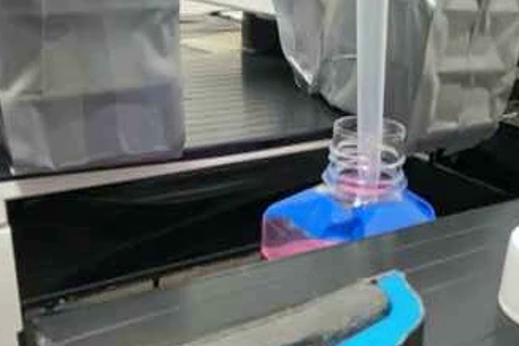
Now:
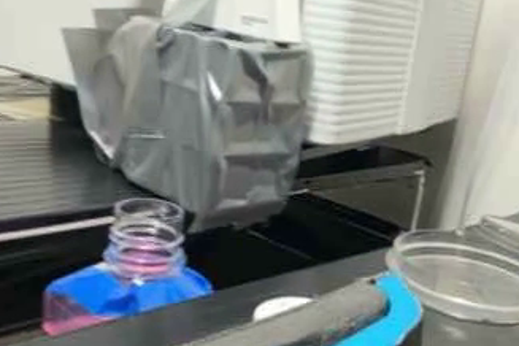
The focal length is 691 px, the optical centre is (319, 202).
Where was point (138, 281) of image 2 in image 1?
[359, 205]
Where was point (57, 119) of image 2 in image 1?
[250, 51]
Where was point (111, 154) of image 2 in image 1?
[310, 79]
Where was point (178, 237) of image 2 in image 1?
[399, 157]
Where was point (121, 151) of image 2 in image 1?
[321, 75]
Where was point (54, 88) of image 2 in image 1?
[246, 18]
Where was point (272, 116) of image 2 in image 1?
[489, 26]
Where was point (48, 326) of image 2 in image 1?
[266, 251]
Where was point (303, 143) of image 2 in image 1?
out of view
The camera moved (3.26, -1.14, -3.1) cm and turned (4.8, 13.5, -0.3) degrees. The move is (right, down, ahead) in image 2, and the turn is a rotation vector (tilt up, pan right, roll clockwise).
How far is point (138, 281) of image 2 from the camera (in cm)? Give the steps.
Match in image 1: (359, 205)
Lens distortion: small
Corrected for the turn = (359, 205) rotated by (-4.8, -13.5, 0.3) degrees = (194, 264)
Parallax in x = 194 - 138 = 56 px
Pixels from centre = 194 - 319 = -125 px
Depth = (focal length × move right - pixels from centre × move ahead) / parallax = (691 × 3.26 - (-125) × (-3.1)) / 56 = (2252.66 - 387.5) / 56 = 1865.16 / 56 = 33.3 cm
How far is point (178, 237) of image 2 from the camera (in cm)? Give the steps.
Match in image 1: (399, 157)
Lens distortion: small
Corrected for the turn = (399, 157) rotated by (-4.8, -13.5, 0.3) degrees = (235, 215)
Parallax in x = 235 - 178 = 57 px
Pixels from centre = 235 - 319 = -84 px
Depth = (focal length × move right - pixels from centre × move ahead) / parallax = (691 × 3.26 - (-84) × (-3.1)) / 57 = (2252.66 - 260.4) / 57 = 1992.26 / 57 = 35.0 cm
